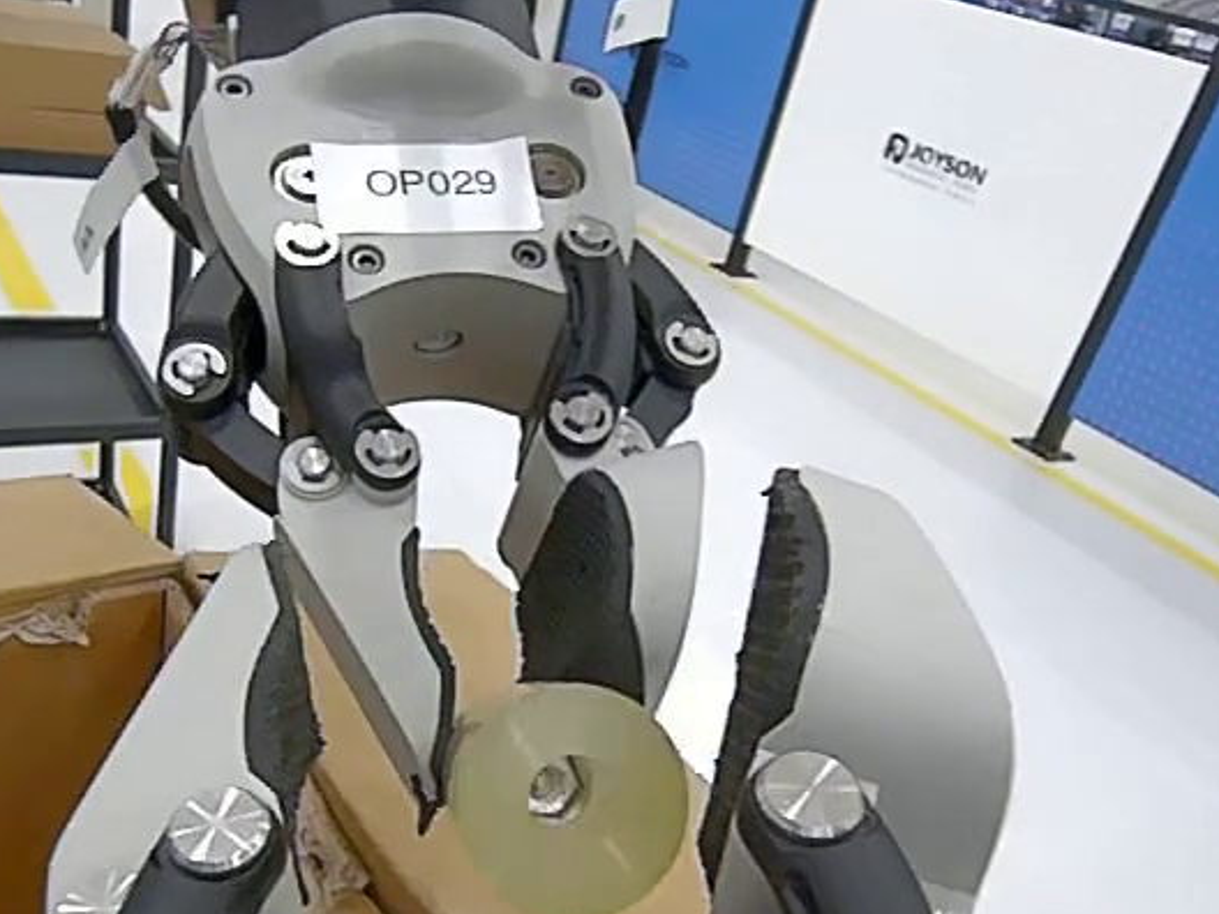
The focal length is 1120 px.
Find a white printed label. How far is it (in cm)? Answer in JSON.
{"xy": [472, 185], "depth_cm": 18.2}
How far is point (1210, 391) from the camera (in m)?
2.616
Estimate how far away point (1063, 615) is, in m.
2.160
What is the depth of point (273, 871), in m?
0.090
